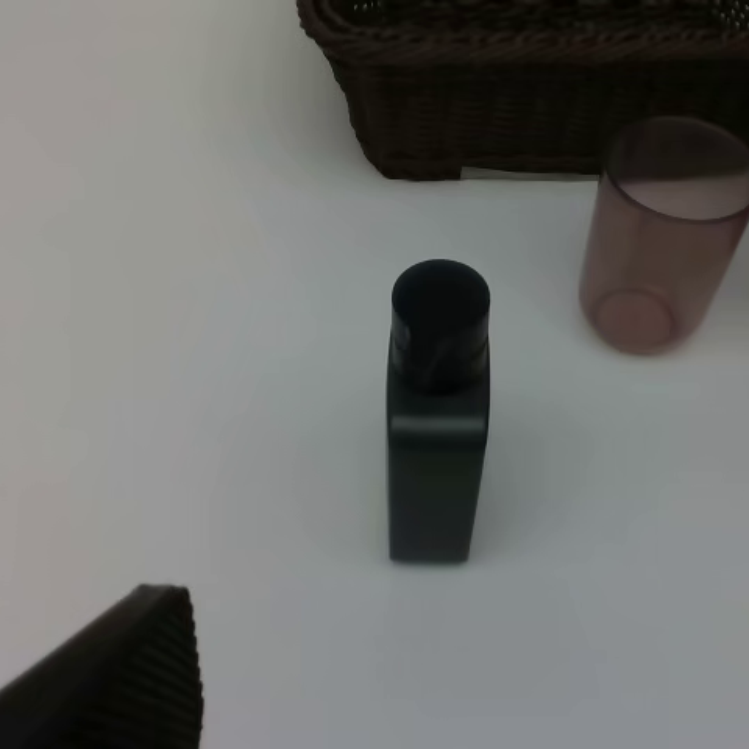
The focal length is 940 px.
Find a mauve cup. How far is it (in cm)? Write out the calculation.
Pixel: (682, 186)
Opposite edges: (607, 341), (708, 123)
Size in pixels = sqrt((708 - 607)**2 + (341 - 123)**2) = 240 px
Real size ~ 11.3 cm
Distance = focal length * real size / size in pixels = 940 * 11.3 / 240 = 44.3 cm
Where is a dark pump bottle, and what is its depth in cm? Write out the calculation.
Pixel: (440, 350)
Opposite edges: (387, 411), (487, 411)
Size in pixels = 487 - 387 = 100 px
Real size ~ 3.2 cm
Distance = focal length * real size / size in pixels = 940 * 3.2 / 100 = 30.1 cm
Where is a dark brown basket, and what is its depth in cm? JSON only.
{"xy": [454, 85], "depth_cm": 46.6}
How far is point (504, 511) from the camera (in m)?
0.41
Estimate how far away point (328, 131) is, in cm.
55.4
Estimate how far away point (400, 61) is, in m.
0.44
